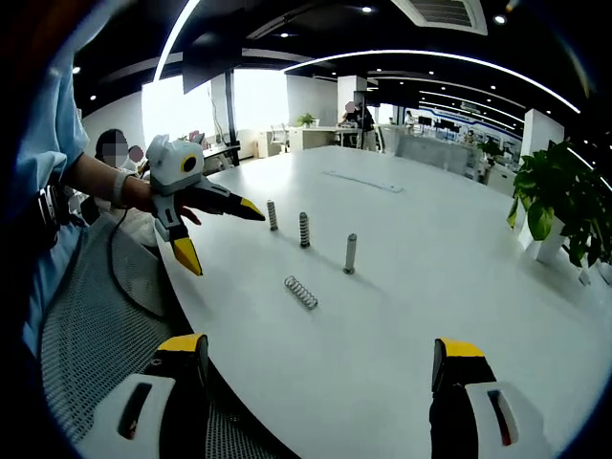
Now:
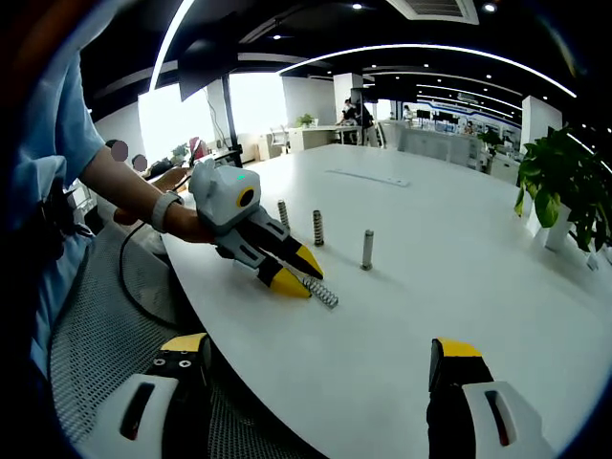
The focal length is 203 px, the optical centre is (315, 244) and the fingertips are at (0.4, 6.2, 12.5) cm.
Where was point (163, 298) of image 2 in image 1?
[151, 291]
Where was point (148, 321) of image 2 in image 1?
[136, 312]
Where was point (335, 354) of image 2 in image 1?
[313, 355]
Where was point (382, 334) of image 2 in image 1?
[362, 338]
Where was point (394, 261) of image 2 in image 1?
[379, 266]
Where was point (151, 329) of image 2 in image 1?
[139, 320]
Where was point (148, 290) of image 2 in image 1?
[138, 281]
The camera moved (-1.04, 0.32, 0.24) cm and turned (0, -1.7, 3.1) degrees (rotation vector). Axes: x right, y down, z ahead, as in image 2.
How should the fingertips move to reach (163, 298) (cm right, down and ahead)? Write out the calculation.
Same point in image 1: (151, 291)
Lens distortion: too large to triangulate
Estimated depth ≈ 23.5 cm
Right of the camera ≈ -23.0 cm
Down from the camera ≈ 8.1 cm
Offset = (right, down, depth) − fingertips = (-23.0, 8.1, 23.5) − (0.4, 6.2, 12.5) = (-23.4, 1.9, 11.0) cm
Between the fingers? no
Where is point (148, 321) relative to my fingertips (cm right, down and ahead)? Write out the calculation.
Same point in image 1: (136, 312)
Lens distortion: too large to triangulate
Estimated depth ≈ 16.6 cm
Right of the camera ≈ -19.7 cm
Down from the camera ≈ 9.1 cm
Offset = (right, down, depth) − fingertips = (-19.7, 9.1, 16.6) − (0.4, 6.2, 12.5) = (-20.1, 2.9, 4.1) cm
Between the fingers? no
